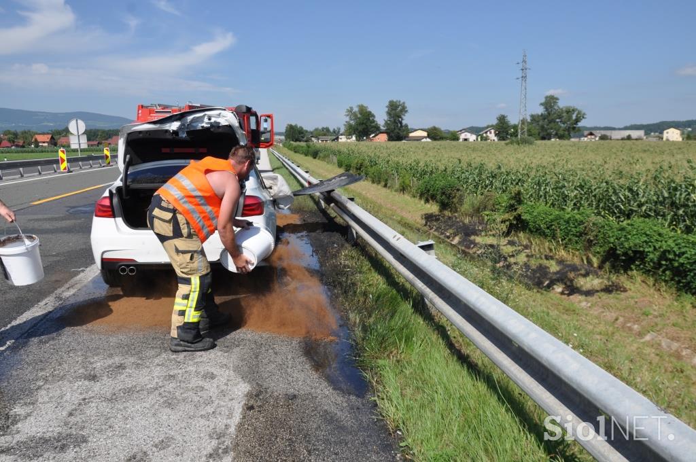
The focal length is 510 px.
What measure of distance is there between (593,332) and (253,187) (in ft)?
12.6

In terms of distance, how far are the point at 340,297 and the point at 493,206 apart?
6.29 m

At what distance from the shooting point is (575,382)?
2.02 meters

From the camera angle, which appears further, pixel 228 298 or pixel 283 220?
pixel 283 220

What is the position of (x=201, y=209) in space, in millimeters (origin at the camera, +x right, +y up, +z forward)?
(-1182, 173, 4109)

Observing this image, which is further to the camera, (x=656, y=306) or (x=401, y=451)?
(x=656, y=306)

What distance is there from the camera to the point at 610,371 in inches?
162

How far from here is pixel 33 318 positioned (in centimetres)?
479

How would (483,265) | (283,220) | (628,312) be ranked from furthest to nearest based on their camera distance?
(283,220) > (483,265) > (628,312)

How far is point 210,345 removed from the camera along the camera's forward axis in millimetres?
4121

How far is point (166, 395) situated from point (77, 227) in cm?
763

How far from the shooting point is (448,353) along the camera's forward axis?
3826 millimetres

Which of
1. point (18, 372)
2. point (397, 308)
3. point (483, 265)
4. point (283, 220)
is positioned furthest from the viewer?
point (283, 220)

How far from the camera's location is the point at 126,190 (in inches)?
222

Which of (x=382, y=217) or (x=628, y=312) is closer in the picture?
(x=628, y=312)

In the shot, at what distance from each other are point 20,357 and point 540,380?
379cm

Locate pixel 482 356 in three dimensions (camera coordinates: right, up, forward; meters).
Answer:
(1.04, -0.97, 3.93)

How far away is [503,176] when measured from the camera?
12336 millimetres

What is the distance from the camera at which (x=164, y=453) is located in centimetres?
270

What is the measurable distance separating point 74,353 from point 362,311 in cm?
249

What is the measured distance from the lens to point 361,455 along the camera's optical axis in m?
2.70

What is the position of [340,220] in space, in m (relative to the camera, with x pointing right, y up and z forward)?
(-0.16, 0.21, 10.36)

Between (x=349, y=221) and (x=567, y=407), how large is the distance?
212 inches
